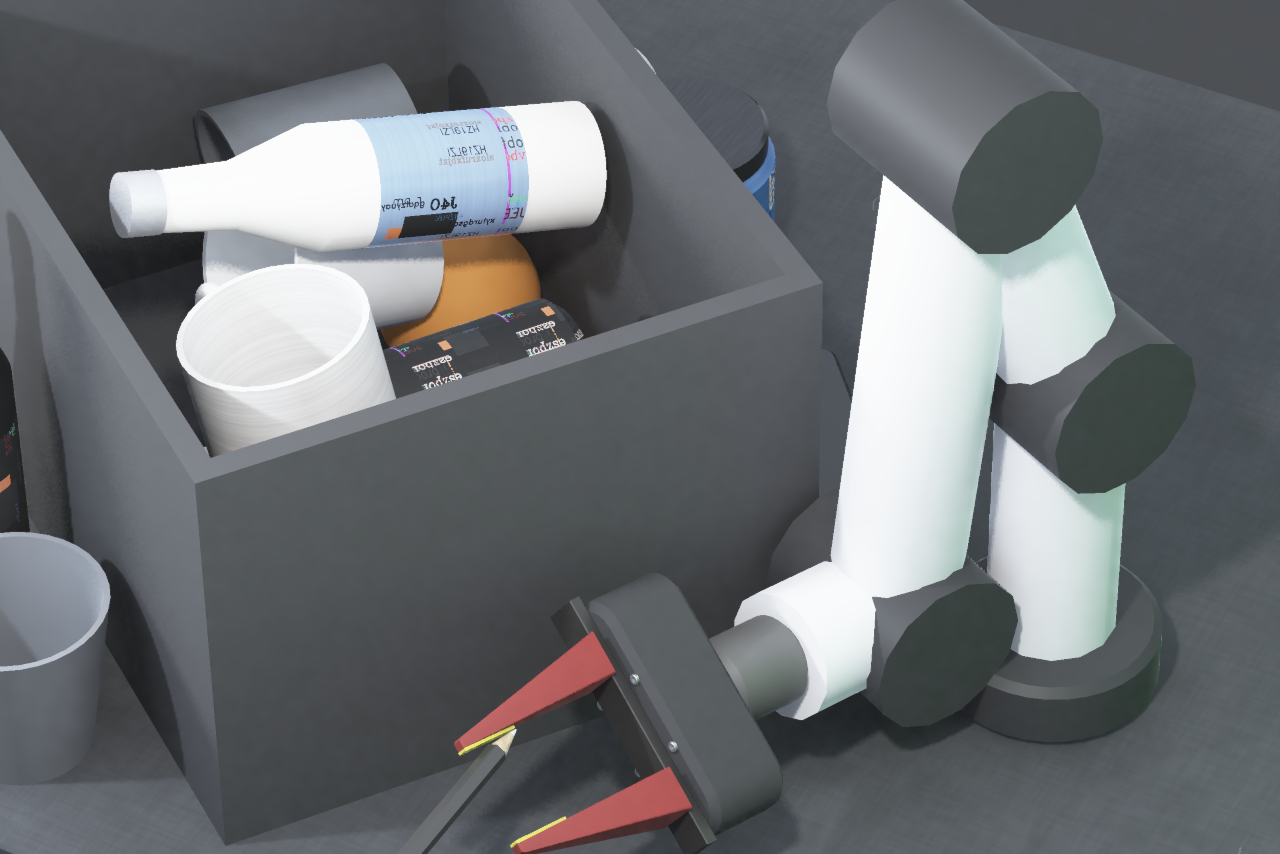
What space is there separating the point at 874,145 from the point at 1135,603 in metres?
0.348

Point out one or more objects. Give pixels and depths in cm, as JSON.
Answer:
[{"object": "bottle", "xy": [385, 181], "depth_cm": 245.9}]

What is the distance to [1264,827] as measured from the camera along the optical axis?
2416 millimetres

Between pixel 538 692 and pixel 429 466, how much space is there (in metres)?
0.109

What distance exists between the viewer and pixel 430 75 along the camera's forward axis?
2.715 metres

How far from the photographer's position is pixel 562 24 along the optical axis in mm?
2539

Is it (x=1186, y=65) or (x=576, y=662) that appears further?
(x=1186, y=65)

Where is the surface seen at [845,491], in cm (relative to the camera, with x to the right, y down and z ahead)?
(9.1, 2.9, 237.8)

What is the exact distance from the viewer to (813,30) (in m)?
2.867

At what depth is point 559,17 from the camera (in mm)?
2540

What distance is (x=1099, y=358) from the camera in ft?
7.609

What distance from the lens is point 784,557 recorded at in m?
2.434

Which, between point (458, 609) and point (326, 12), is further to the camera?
point (326, 12)

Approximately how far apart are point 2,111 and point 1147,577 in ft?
1.969

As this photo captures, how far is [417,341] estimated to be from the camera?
248.7 cm

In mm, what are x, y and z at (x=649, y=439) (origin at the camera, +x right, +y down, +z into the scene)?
(4, 6, 2376)

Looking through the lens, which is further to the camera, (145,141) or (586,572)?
(145,141)
